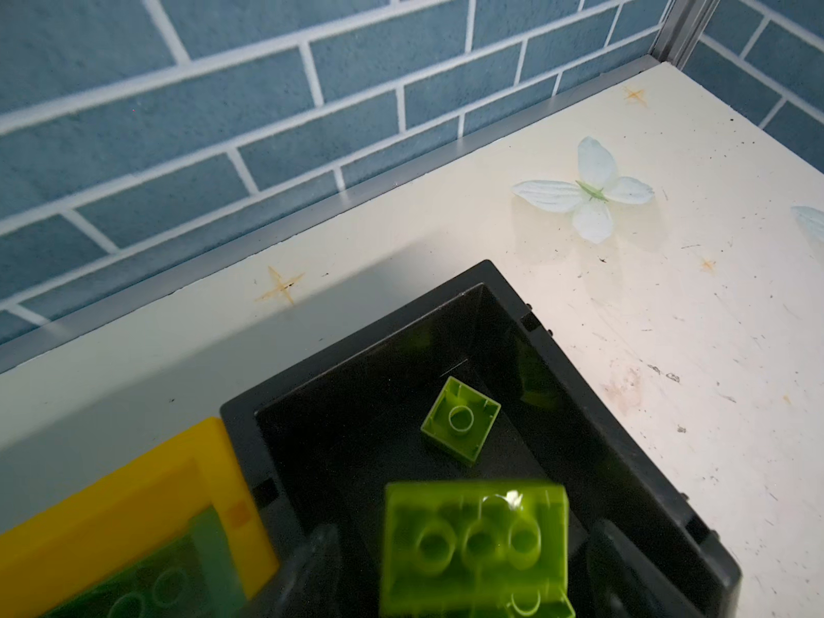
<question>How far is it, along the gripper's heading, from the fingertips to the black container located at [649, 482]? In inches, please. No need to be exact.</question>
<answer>1</answer>
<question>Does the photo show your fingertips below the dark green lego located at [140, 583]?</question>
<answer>No.</answer>
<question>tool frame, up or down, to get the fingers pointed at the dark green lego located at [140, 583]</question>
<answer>down</answer>
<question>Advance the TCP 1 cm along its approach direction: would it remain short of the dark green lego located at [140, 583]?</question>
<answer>Yes.</answer>
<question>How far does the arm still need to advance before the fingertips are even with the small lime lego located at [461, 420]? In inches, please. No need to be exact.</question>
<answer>3</answer>
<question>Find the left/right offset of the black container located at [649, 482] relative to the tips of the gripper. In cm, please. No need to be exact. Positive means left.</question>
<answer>-7</answer>
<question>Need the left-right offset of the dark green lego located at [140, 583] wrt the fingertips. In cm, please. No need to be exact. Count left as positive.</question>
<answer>13</answer>
